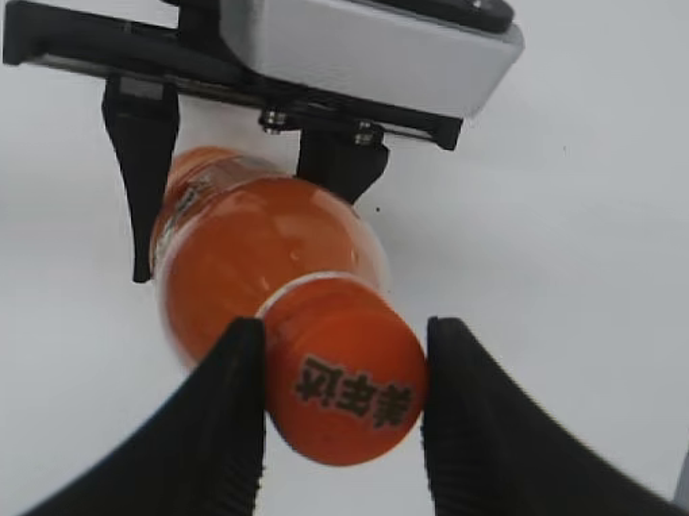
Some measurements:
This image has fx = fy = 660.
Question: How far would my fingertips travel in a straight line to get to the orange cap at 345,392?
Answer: 8 millimeters

